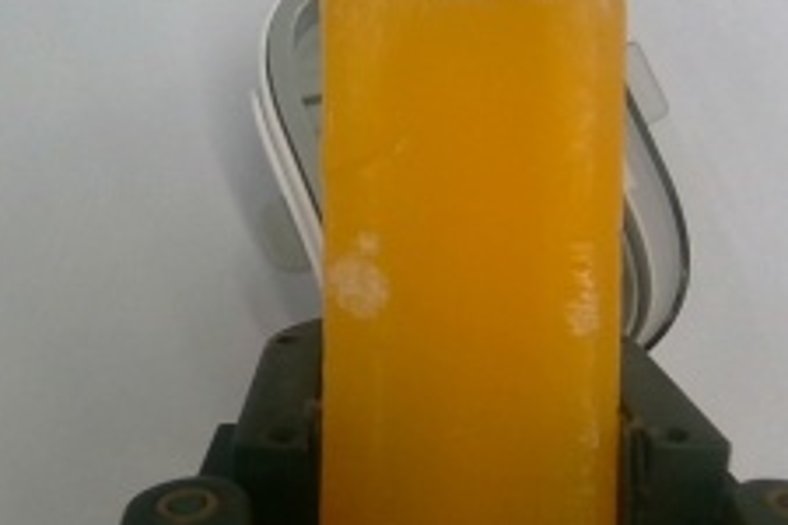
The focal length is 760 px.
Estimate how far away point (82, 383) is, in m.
0.223
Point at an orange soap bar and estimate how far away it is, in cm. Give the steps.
Pixel: (471, 141)
Edge pixels: (325, 362), (619, 363)
Apparent span = sqrt((619 - 325)**2 + (363 - 362)**2) = 294 px
Real span ~ 3.0 cm
Distance = focal length * real span / apparent span = 760 * 3.0 / 294 = 7.8 cm
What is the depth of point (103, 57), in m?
0.235
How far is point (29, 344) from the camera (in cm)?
22.3
